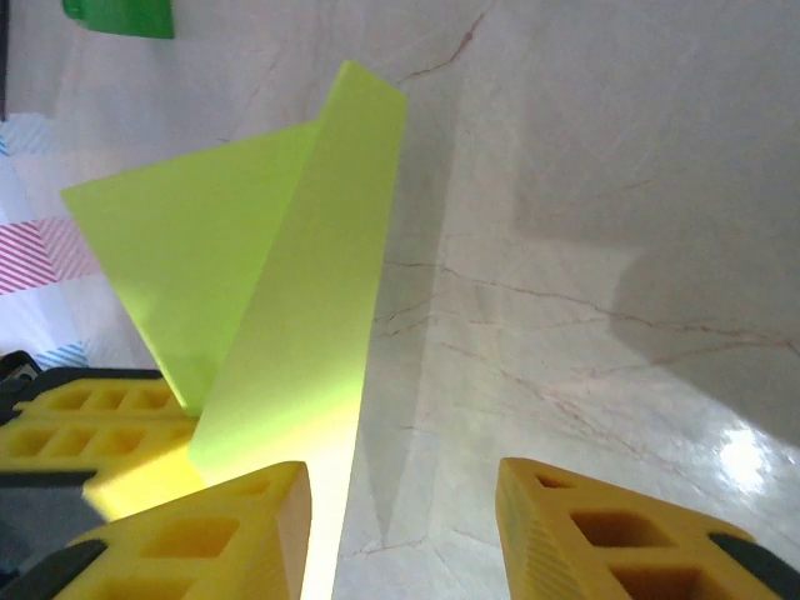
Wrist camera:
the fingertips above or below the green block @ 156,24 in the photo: below
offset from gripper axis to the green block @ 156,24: left: 101 millimetres and up: 87 millimetres
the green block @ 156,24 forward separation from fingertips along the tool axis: 163 millimetres
